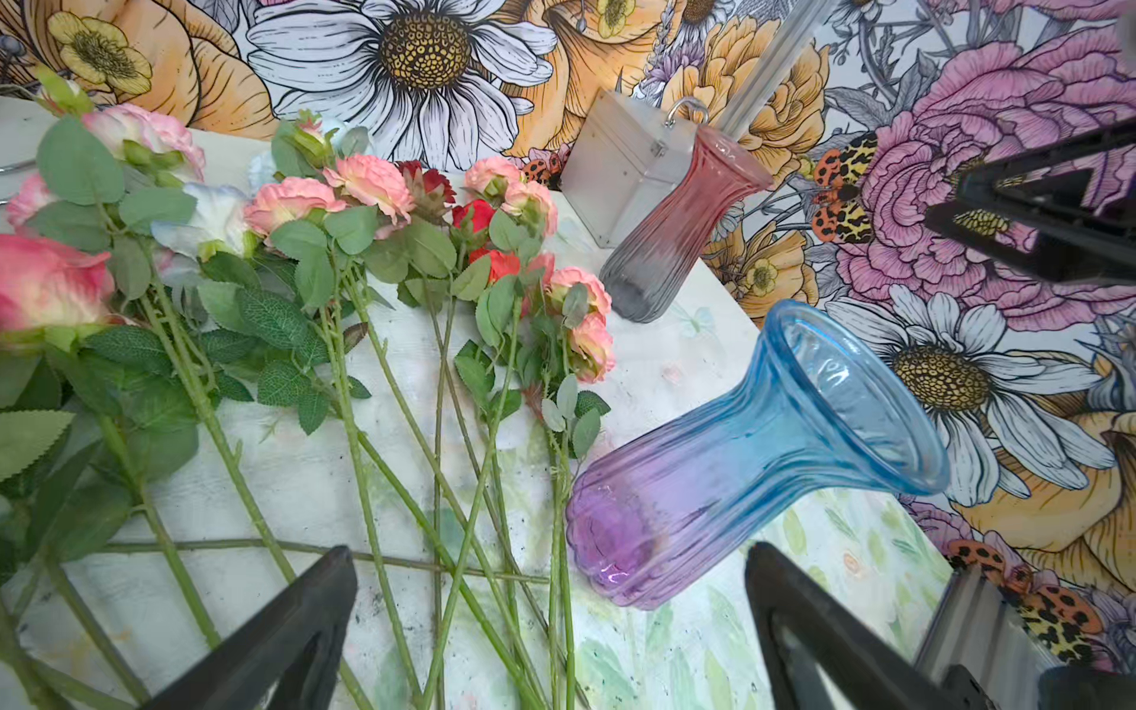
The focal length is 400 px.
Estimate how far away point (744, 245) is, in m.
0.785
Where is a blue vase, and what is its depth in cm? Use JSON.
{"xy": [737, 454], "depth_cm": 20.8}
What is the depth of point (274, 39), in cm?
39.7
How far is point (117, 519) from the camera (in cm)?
19.2
